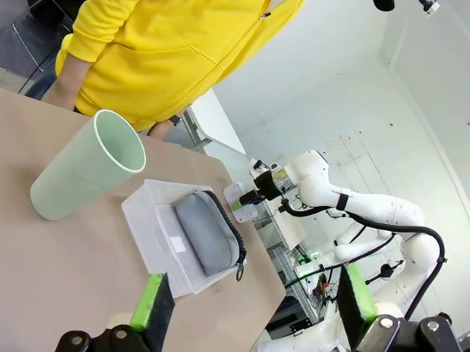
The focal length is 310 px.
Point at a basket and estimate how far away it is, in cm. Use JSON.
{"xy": [165, 247], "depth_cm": 50.2}
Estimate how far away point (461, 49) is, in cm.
163.5
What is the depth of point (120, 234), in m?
0.511
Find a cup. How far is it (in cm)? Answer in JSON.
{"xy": [104, 154], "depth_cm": 31.7}
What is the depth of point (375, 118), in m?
3.092
